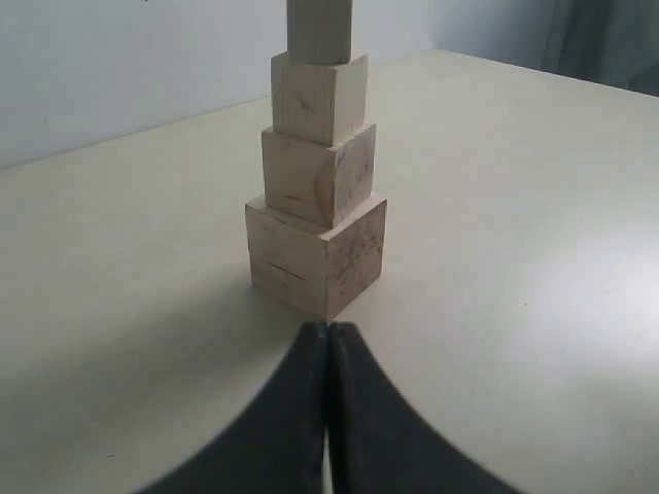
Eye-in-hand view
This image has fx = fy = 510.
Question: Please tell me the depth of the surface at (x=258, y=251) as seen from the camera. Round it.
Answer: The range from the camera to the surface at (x=258, y=251) is 0.40m.

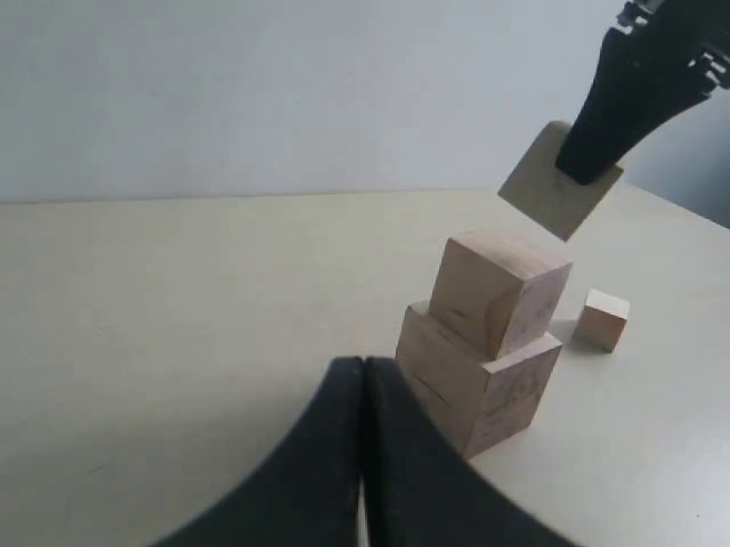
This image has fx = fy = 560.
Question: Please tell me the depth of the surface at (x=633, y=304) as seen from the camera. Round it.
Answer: The range from the camera to the surface at (x=633, y=304) is 0.63m.

